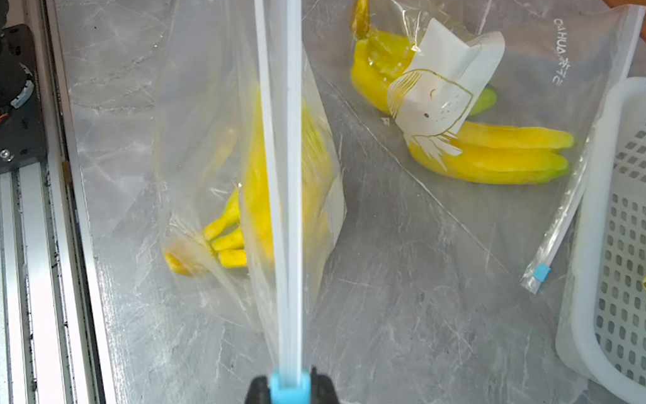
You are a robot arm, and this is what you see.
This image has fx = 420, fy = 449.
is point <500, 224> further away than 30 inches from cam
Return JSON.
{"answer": false}
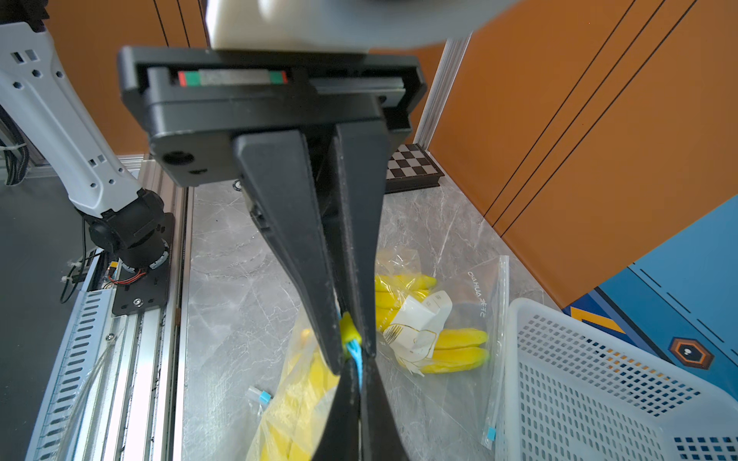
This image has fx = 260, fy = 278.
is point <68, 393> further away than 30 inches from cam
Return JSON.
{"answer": false}
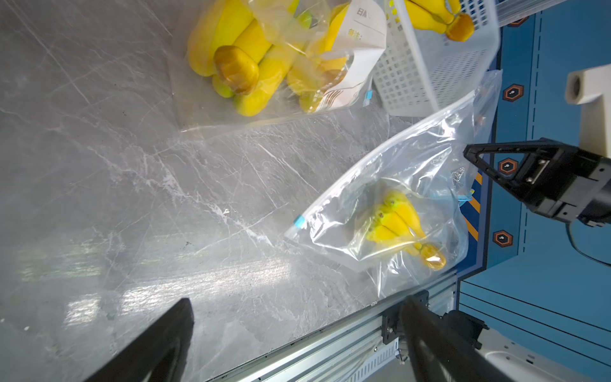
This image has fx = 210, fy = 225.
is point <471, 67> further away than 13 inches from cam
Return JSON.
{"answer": true}
